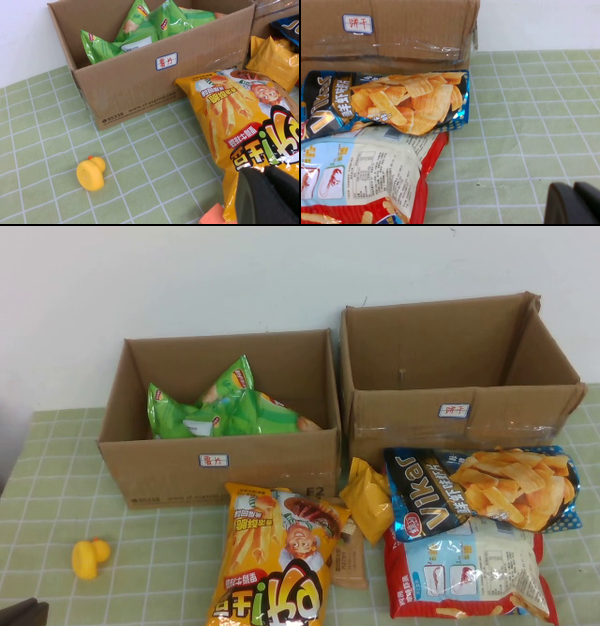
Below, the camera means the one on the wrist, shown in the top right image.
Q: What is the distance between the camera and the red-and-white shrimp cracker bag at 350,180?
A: 36.2 cm.
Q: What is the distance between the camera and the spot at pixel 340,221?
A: 37.8 cm.
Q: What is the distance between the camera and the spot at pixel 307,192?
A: 36.4 cm.
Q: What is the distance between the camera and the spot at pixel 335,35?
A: 45.6 cm.
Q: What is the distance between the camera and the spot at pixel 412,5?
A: 43.0 cm.
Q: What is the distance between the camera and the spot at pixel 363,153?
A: 37.7 cm.
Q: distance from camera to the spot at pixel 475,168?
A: 45.9 cm.
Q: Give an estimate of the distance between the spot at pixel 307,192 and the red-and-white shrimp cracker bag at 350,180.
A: 5.1 cm.
